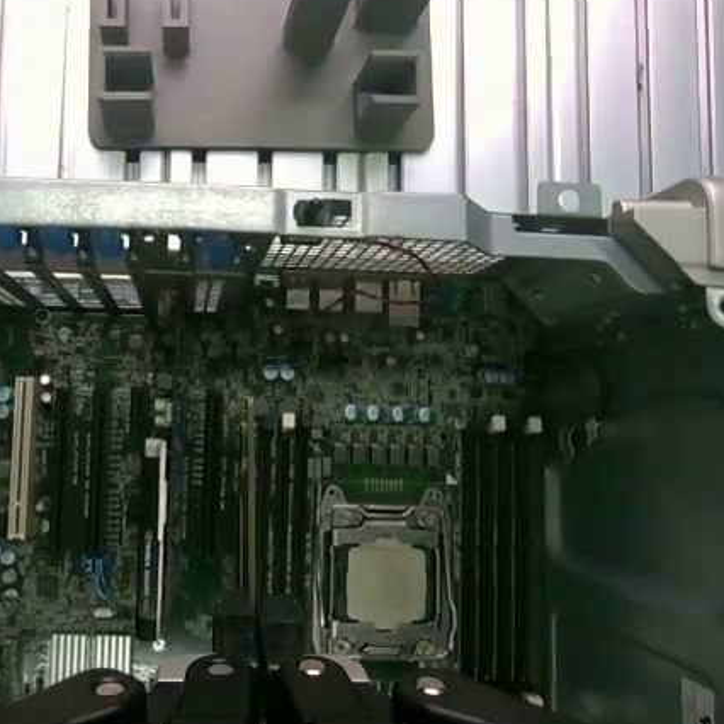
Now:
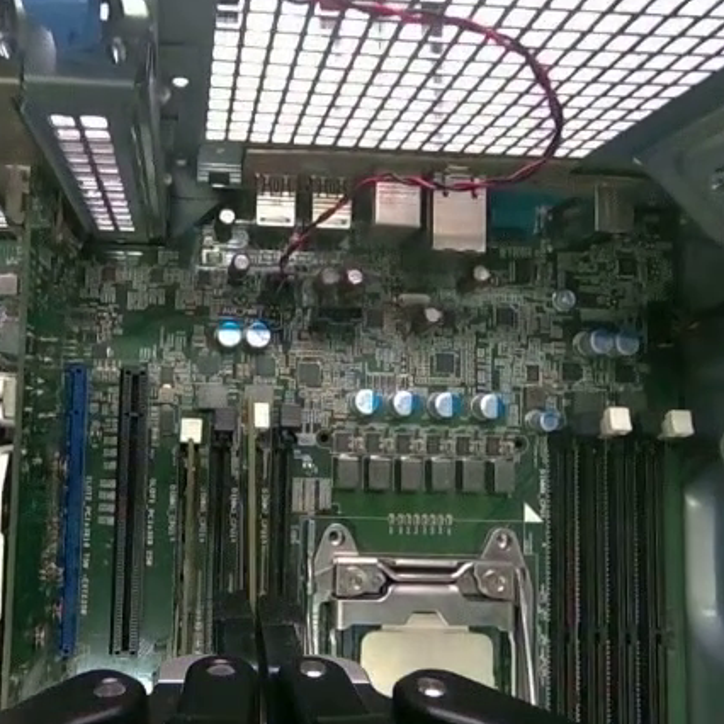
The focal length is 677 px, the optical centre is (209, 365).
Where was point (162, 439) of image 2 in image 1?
[230, 434]
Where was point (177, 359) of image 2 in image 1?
[238, 386]
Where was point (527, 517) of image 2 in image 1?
[448, 481]
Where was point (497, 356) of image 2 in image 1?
[430, 383]
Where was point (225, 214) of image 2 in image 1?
[268, 301]
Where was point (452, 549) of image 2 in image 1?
[403, 500]
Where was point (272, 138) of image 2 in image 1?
[298, 266]
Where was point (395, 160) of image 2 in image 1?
[366, 275]
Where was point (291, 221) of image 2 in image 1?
[306, 306]
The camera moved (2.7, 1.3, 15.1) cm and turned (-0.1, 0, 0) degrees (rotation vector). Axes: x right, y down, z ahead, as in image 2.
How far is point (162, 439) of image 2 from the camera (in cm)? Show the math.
Match in image 1: (230, 434)
Lens distortion: small
With the camera's turn undone = (230, 434) rotated by (0.1, 0, 0) degrees = (230, 433)
Parallax in x = 230 - 162 = 68 px
Pixels from centre = 230 - 209 = 21 px
Depth = (focal length * move right - pixels from centre * move ahead) / parallax = (677 * 2.7 - 21 * 15.1) / 68 = (1827.9 - 317.1) / 68 = 1510.8 / 68 = 22.2 cm
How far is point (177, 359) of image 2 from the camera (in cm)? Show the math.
Match in image 1: (238, 386)
Lens distortion: small
With the camera's turn undone = (238, 386) rotated by (0.1, 0, 0) degrees = (238, 385)
Parallax in x = 238 - 177 = 61 px
Pixels from centre = 238 - 209 = 29 px
Depth = (focal length * move right - pixels from centre * move ahead) / parallax = (677 * 2.7 - 29 * 15.1) / 61 = (1827.9 - 437.9) / 61 = 1390 / 61 = 22.8 cm
